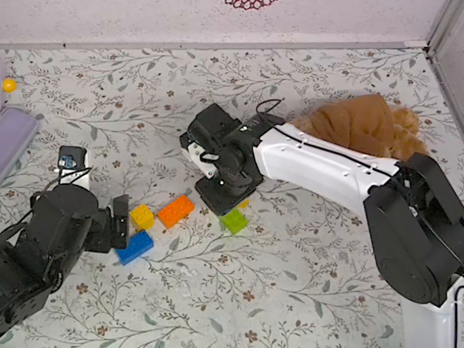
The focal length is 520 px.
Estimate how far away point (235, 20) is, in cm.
123.8
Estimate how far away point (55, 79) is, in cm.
118.1
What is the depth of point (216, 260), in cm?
91.0
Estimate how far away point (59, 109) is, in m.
1.122
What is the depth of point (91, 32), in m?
1.260
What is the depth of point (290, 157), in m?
0.630
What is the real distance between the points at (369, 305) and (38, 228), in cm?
59.3
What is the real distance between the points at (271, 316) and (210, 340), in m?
0.110
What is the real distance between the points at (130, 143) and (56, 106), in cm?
19.0
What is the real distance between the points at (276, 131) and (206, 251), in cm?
34.2
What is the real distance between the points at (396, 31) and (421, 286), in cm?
87.2
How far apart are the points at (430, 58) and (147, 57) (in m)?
0.692
